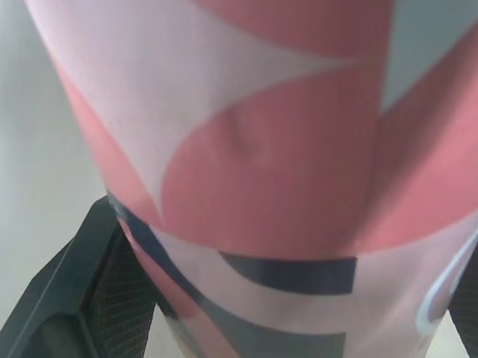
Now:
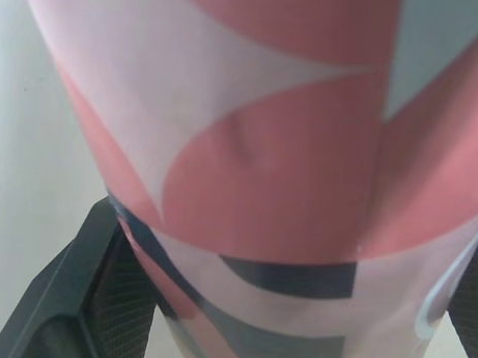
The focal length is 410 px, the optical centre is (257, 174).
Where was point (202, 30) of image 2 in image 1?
moved
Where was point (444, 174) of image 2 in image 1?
moved
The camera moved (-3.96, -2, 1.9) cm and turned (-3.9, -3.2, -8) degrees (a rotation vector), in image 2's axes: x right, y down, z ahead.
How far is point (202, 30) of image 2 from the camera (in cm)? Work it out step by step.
Same point in image 1: it moved, so can't triangulate
Depth ≈ 4.1 cm
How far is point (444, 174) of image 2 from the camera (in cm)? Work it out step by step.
Same point in image 1: it moved, so can't triangulate
Depth ≈ 5.3 cm
